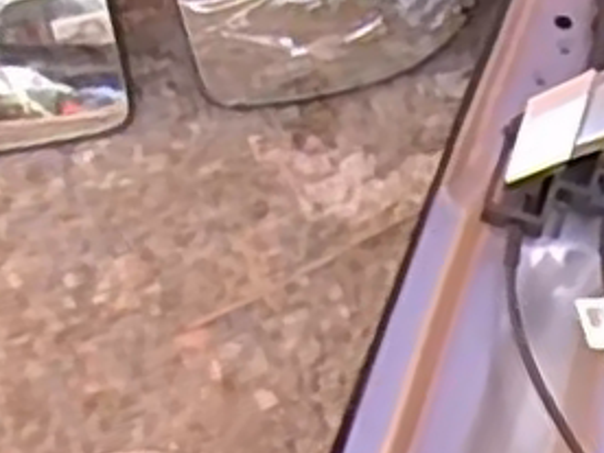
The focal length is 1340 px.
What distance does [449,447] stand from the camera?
0.613m

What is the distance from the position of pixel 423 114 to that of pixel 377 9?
0.269 ft

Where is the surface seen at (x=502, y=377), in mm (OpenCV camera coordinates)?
(93, 70, 617)

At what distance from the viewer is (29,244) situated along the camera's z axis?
90.7 cm

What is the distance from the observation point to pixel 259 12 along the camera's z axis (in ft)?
2.913

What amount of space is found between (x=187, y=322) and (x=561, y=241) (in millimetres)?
298

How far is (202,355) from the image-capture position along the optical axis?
0.838 m

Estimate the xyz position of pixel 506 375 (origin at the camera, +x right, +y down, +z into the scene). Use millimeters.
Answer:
(95, 69, 616)

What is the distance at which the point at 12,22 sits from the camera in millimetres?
1445

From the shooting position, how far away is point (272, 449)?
79.8cm

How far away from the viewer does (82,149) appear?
93.6 cm

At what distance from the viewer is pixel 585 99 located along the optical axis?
0.619 meters

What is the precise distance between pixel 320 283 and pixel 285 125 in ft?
0.412

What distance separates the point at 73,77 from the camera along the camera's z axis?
146.1cm

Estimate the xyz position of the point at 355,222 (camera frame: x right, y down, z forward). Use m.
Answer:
(0.035, -0.003, 0.874)

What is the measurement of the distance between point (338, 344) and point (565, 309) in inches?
8.82

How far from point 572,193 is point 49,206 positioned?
413 mm
